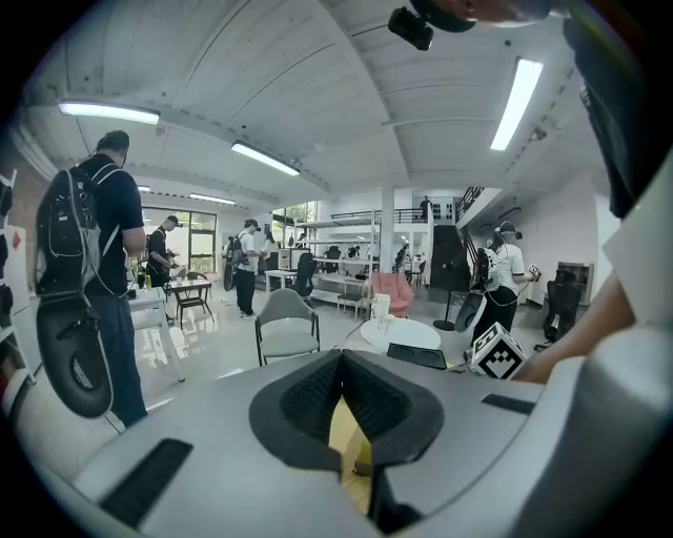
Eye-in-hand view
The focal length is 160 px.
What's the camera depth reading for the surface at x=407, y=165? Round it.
2.5 metres
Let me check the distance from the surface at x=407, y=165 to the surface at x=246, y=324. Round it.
4.1 metres
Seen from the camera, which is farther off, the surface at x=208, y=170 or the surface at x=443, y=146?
the surface at x=208, y=170
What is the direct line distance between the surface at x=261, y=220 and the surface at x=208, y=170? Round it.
2.6 metres
